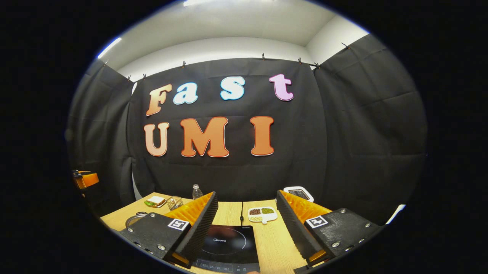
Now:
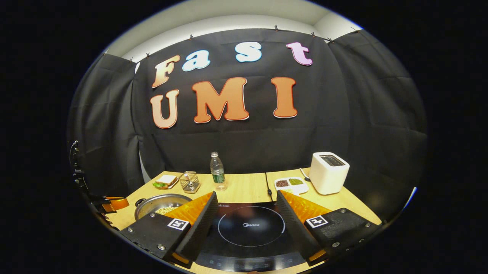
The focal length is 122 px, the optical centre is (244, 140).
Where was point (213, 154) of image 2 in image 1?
[195, 186]
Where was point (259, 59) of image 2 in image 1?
[242, 96]
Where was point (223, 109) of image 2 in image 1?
[207, 146]
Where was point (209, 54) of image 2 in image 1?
[197, 88]
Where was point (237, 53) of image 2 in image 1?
[222, 89]
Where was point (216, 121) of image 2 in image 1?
[200, 156]
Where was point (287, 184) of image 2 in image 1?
[259, 212]
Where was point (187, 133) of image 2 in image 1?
[175, 163]
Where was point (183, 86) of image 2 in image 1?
[173, 119]
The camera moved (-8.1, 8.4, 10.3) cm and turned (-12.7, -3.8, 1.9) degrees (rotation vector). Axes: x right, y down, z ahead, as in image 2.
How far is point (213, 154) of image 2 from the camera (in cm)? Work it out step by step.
In image 1: (195, 186)
Lens distortion: too large to triangulate
Depth by eye ≈ 54.1 cm
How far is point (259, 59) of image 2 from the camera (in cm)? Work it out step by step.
In image 1: (242, 96)
Lens distortion: too large to triangulate
Depth by eye ≈ 64.9 cm
